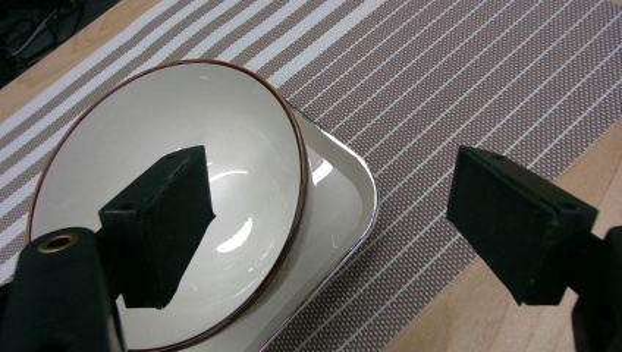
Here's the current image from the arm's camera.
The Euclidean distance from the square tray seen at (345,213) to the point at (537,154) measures 10.6 cm.
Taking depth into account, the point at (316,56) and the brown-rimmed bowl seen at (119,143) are 13.4 cm apart.
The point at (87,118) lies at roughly 15.2 cm from the camera.
